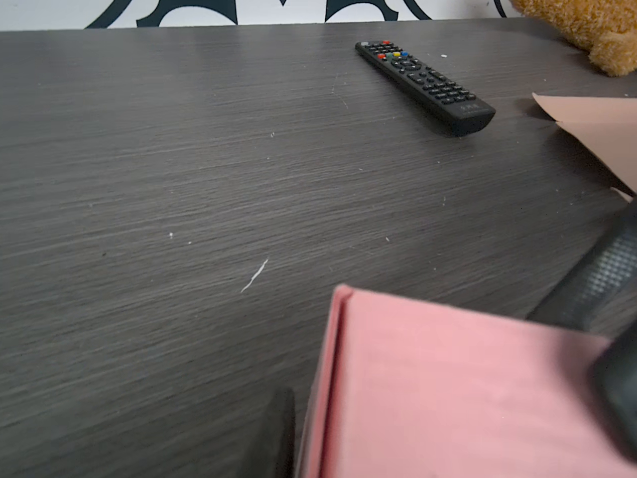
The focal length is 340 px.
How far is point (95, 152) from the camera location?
0.235m

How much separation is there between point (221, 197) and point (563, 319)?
0.188m

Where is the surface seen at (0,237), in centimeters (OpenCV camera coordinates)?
(-17.5, -0.1, 18.6)

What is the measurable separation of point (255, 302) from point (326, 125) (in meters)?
0.164

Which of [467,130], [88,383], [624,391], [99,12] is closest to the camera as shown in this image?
[624,391]

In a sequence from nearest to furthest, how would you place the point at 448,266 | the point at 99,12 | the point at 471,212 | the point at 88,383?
1. the point at 88,383
2. the point at 448,266
3. the point at 471,212
4. the point at 99,12

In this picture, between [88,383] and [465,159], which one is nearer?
[88,383]

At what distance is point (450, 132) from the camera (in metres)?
0.293

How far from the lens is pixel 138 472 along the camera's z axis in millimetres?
132

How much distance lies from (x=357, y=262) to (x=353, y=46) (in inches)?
11.67

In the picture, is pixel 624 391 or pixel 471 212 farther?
pixel 471 212

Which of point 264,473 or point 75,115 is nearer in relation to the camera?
point 264,473

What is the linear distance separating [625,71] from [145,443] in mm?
571

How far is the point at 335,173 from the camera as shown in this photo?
0.244 meters

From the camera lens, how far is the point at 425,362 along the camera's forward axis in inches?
2.38

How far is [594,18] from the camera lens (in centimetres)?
41.1

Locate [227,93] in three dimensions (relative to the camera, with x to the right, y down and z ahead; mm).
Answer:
(-82, -124, 298)

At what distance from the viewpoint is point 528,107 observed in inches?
13.18

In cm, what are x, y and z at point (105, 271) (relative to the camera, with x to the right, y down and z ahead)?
(-11.2, 1.6, 18.0)

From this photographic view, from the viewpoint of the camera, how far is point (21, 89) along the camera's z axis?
27.3 centimetres

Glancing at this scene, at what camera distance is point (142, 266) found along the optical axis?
0.184m

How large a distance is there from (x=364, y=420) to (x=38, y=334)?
171 mm

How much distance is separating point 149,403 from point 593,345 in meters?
0.154
